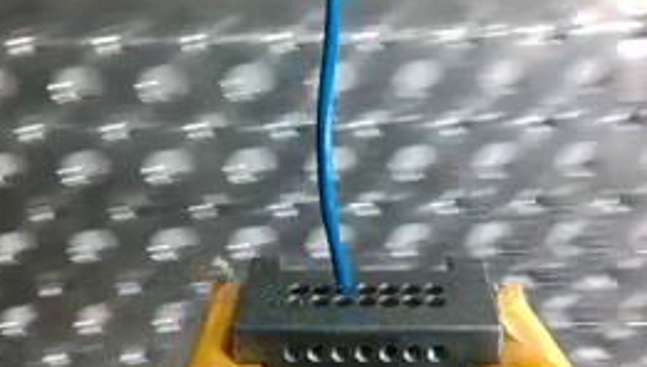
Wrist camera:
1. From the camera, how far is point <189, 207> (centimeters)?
18.5 cm
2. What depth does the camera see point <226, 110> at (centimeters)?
17.8 cm
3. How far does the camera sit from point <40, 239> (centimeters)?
18.9 cm
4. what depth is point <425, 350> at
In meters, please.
0.112 m
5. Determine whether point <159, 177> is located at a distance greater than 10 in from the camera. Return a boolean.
false
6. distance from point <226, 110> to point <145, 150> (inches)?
0.9 in
